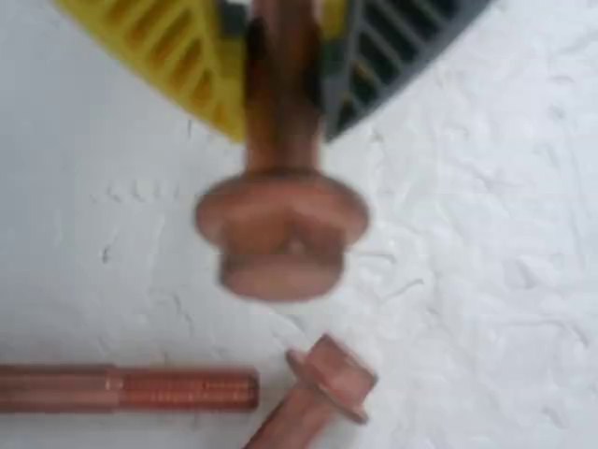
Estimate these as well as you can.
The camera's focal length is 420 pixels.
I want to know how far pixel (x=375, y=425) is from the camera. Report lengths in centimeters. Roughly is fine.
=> It's roughly 21 cm from the lens.
